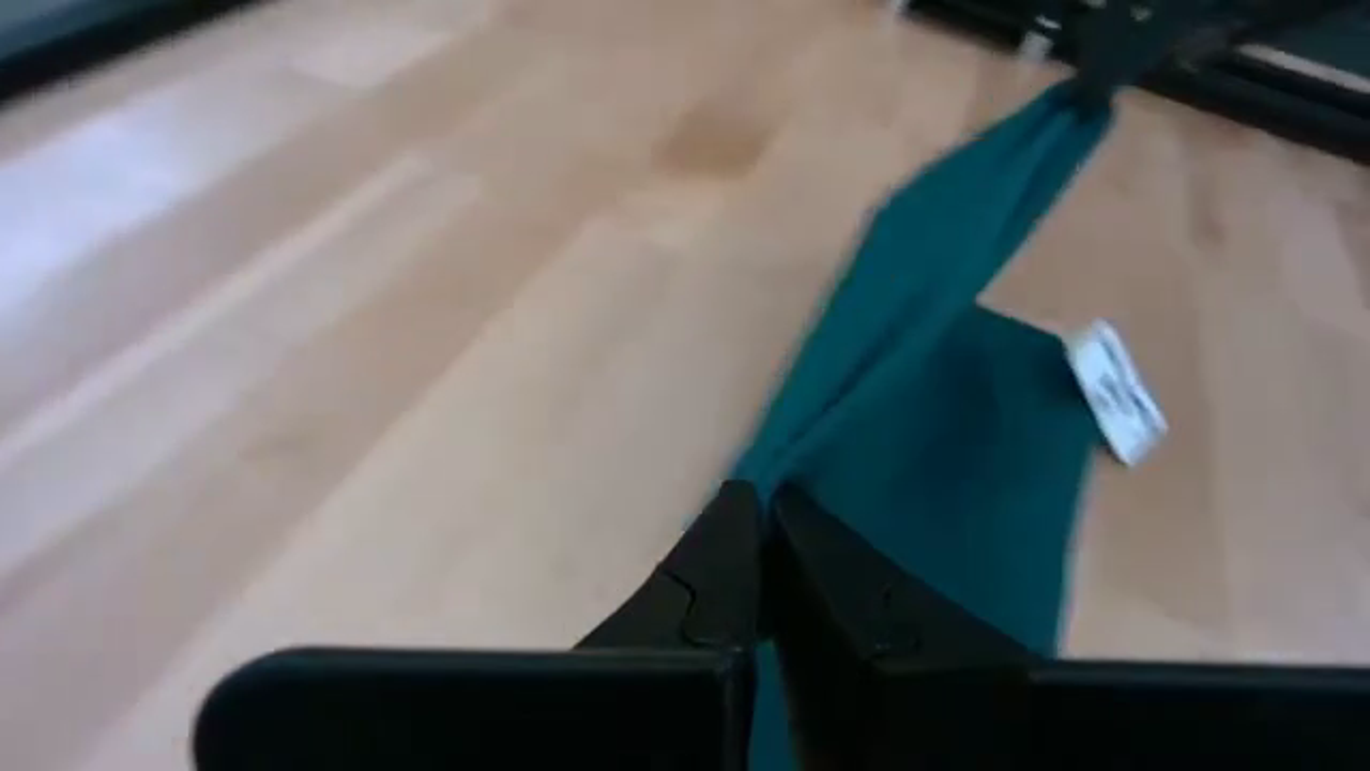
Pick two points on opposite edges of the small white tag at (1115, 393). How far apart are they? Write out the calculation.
True size: about 5.4 cm
Edges: (1083, 333), (1146, 450)
Size in the image = sqrt((1146 - 1083)^2 + (450 - 333)^2) = 133 px
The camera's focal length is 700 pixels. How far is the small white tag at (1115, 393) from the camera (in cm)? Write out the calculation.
Depth = focal length * true size / size in the image = 700 * 5.4 / 133 = 28.4 cm
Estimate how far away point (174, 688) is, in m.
0.17
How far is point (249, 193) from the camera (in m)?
0.28
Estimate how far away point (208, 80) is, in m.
0.32
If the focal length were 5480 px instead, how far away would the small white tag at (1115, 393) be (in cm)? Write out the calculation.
Depth = focal length * true size / size in the image = 5480 * 5.4 / 133 = 222.5 cm
